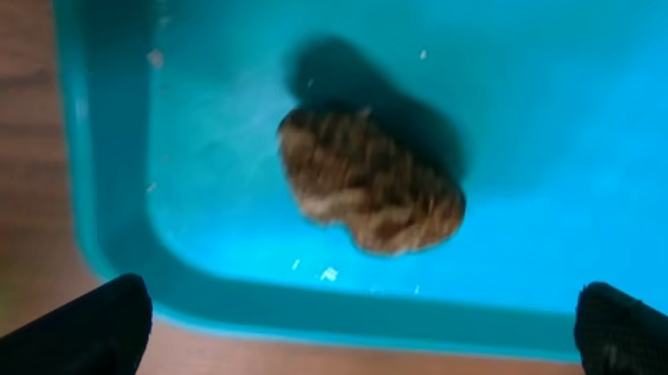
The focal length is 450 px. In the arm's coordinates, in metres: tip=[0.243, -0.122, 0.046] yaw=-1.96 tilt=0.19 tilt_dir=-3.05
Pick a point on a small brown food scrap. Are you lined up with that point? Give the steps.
Small brown food scrap: pixel (365, 186)
Where the gripper would land: (354, 224)
Gap right in the picture ≈ 0.003 m
Gap up in the picture ≈ 0.010 m
Picture right, in the arm's axes = (cos(yaw), sin(yaw)) = (cos(-1.96), sin(-1.96)) = (-0.379, -0.925)
Picture up, in the arm's axes = (-sin(yaw), cos(yaw)) = (0.925, -0.379)
Move = gap right × picture right + gap up × picture up = 0.003 × (-0.379, -0.925) + 0.010 × (0.925, -0.379) = (0.008, -0.007) m
Target = tip + move = (0.243, -0.122) + (0.008, -0.007) = (0.251, -0.129) m
Distance to move = √(0.008² + (-0.007)²) = 0.011 m
Lined up (within 0.02 m)? 0.011 < 0.02, so yes
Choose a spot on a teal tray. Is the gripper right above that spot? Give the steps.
Teal tray: pixel (565, 25)
Where the gripper would land: (354, 224)
Gap right in the picture ≈ 0.058 m
Gap up in the picture ≈ 0.038 m
Picture right, in the arm's axes = (cos(yaw), sin(yaw)) = (cos(-1.96), sin(-1.96)) = (-0.379, -0.925)
Picture up, in the arm's axes = (-sin(yaw), cos(yaw)) = (0.925, -0.379)
Move = gap right × picture right + gap up × picture up = 0.058 × (-0.379, -0.925) + 0.038 × (0.925, -0.379) = (0.013, -0.068) m
Target = tip + move = (0.243, -0.122) + (0.013, -0.068) = (0.256, -0.190) m
Distance to move = √(0.013² + (-0.068)²) = 0.069 m
Lined up (within 0.02 m)? 0.069 ≥ 0.02, so no
